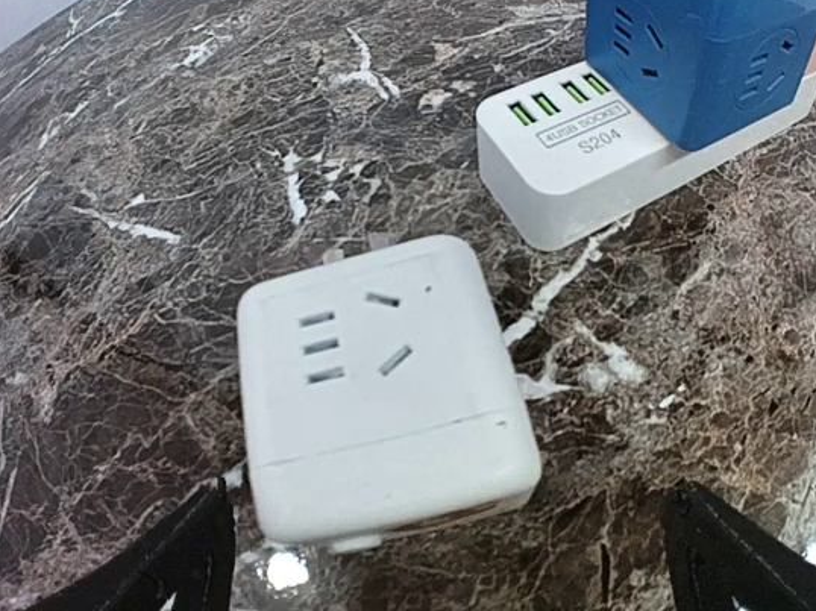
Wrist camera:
I need the approach-axis distance from the fingertips to the white rectangular power strip. -> 8.8 centimetres
What distance lies between the white cube socket adapter and the tips of the gripper? -> 3.1 centimetres
Side of the white rectangular power strip with respect to the end effector: left or right? -> Right
In the image from the wrist camera, what shift lines the gripper up on the blue cube? -> 6.3 centimetres to the right and 9.6 centimetres up
if the hand moves 4 centimetres straight ahead, does it still fall short of the blue cube
Return a boolean. -> True
